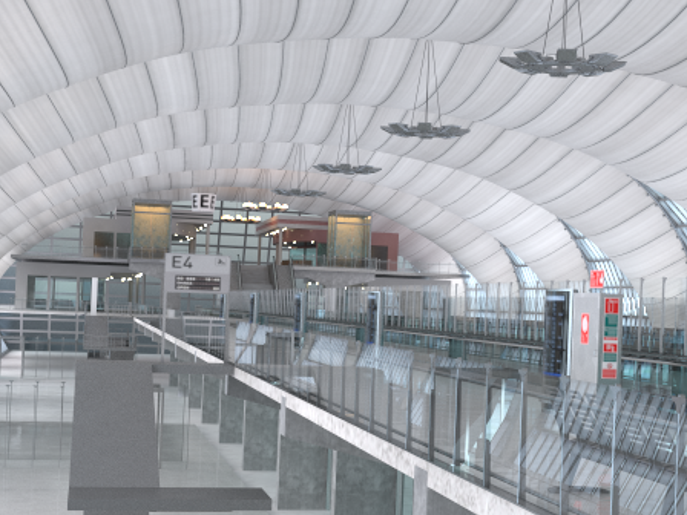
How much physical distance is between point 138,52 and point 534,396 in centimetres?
3982

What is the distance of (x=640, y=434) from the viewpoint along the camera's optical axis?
8.22 metres

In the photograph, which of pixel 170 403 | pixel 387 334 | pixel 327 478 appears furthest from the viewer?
pixel 170 403

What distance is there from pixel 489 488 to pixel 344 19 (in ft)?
128

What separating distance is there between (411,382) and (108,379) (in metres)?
17.2

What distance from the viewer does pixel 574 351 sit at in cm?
1923

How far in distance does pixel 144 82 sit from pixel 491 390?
176ft

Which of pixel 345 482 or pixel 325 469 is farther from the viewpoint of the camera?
pixel 325 469

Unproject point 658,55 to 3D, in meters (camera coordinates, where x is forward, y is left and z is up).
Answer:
(51.46, -12.03, 7.70)

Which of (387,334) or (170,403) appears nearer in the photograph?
(387,334)

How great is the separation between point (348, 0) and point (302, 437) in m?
26.7

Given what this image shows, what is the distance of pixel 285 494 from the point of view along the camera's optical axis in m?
43.3

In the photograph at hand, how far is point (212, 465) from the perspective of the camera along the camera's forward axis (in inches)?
2114

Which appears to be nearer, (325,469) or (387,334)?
(387,334)

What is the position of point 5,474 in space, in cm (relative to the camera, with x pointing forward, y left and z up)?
(4912, 1200, -774)

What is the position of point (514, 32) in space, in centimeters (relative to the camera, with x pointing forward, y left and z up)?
(5094, -643, 842)

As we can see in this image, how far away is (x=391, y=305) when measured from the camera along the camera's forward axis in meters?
44.2

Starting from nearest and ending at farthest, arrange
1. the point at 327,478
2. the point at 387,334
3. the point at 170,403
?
the point at 387,334 → the point at 327,478 → the point at 170,403

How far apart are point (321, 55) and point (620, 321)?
1835 inches

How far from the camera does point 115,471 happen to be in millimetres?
26420

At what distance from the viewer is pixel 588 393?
360 inches

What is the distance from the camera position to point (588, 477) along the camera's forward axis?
9.06 meters

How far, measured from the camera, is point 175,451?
5213 cm
